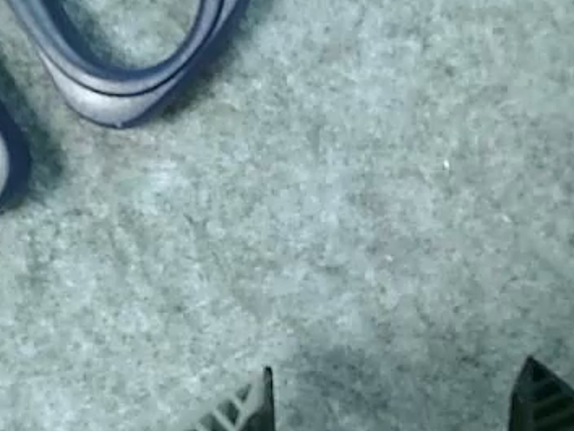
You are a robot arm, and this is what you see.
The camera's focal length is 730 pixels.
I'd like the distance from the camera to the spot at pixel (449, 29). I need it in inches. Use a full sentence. The distance between the lens and the spot at pixel (449, 29) is 4.5 in.
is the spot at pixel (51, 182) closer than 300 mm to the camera yes
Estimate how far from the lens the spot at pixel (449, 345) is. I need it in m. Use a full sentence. The distance from the camera to the spot at pixel (449, 345) is 0.121 m.
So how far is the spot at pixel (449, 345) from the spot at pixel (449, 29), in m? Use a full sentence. A string stretched from the spot at pixel (449, 345) to the spot at pixel (449, 29) would measure 0.051 m.
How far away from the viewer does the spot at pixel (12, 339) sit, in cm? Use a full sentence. From the lens, the spot at pixel (12, 339) is about 13.0 cm away.
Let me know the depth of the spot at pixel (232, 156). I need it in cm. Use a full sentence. The camera is separated from the spot at pixel (232, 156) by 12.1 cm.
